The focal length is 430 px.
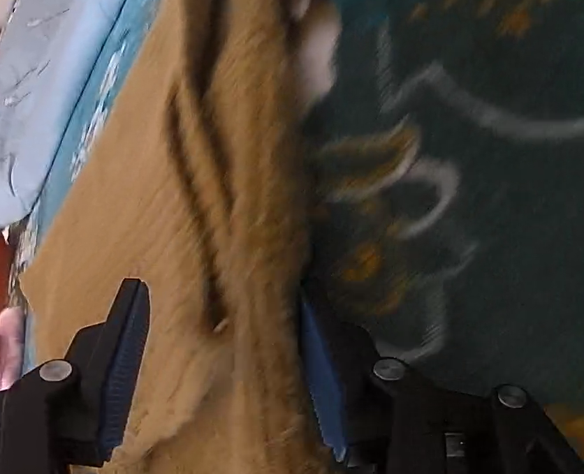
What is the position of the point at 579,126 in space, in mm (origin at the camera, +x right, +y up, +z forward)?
(62, 20, 75)

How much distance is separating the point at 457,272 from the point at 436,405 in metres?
0.033

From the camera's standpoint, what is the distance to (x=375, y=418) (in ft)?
0.248

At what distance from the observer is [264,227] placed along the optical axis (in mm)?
122

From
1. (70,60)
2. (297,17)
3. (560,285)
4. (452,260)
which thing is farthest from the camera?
(70,60)

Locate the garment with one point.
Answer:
(220,133)

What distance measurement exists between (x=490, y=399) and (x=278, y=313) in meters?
0.059

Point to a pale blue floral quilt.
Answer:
[52,63]

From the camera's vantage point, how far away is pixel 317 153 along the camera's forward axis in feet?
0.458

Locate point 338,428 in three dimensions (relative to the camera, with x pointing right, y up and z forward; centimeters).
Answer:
(1.0, -3.6, 7.5)

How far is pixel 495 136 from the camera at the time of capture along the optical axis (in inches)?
3.59

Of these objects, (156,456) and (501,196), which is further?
(156,456)

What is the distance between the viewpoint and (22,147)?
78.0 centimetres

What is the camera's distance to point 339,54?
0.138m

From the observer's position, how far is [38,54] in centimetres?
90.9

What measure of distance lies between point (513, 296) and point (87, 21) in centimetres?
65.4

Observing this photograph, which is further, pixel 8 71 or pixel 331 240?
pixel 8 71

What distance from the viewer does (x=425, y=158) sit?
0.107 metres

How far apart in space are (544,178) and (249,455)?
3.82 inches
